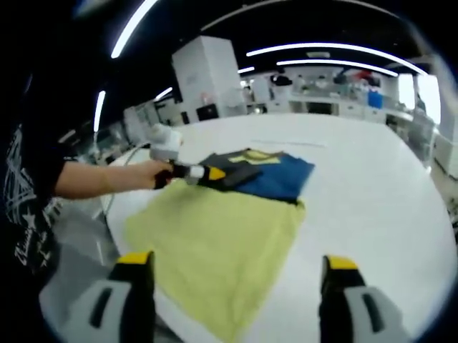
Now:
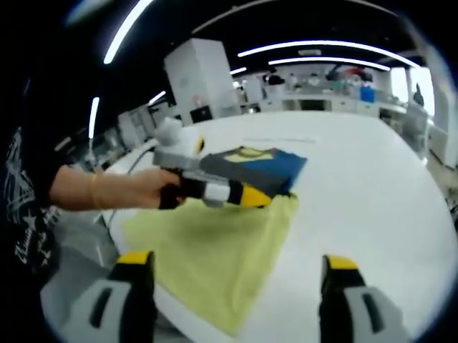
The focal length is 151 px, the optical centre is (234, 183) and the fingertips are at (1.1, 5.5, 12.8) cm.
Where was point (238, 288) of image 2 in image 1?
[239, 294]
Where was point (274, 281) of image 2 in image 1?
[277, 290]
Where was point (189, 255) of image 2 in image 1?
[191, 257]
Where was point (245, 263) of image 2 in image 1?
[247, 269]
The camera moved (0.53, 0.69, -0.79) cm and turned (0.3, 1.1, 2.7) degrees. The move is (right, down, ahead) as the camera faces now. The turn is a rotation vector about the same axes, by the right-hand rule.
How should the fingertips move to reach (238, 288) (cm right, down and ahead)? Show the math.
In image 1: (239, 294)
Lens distortion: too large to triangulate
Estimated depth ≈ 15.6 cm
Right of the camera ≈ 0.4 cm
Down from the camera ≈ 13.2 cm
Offset = (right, down, depth) - fingertips = (0.4, 13.2, 15.6) - (1.1, 5.5, 12.8) = (-0.7, 7.7, 2.8) cm
Between the fingers? no
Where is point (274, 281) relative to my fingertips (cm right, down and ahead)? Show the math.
In image 1: (277, 290)
Lens distortion: too large to triangulate
Estimated depth ≈ 15.1 cm
Right of the camera ≈ 4.8 cm
Down from the camera ≈ 12.0 cm
Offset = (right, down, depth) - fingertips = (4.8, 12.0, 15.1) - (1.1, 5.5, 12.8) = (3.7, 6.5, 2.3) cm
Between the fingers? no
